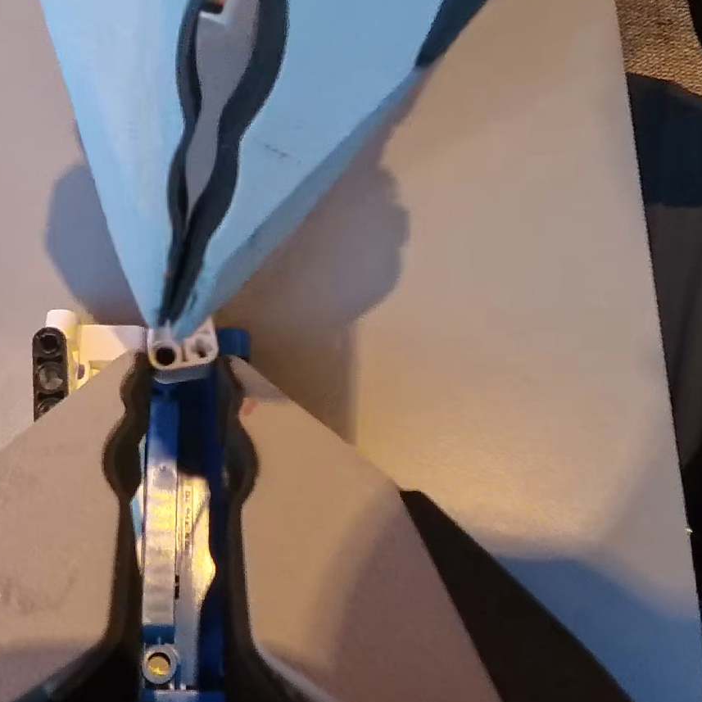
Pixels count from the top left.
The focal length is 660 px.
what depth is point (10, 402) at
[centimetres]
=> 14.2 centimetres
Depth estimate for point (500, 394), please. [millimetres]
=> 181 millimetres
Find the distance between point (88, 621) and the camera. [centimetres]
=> 6.7 centimetres
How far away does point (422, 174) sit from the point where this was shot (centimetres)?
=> 20.1 centimetres
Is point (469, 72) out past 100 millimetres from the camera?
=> Yes
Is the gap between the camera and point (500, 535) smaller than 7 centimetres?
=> No
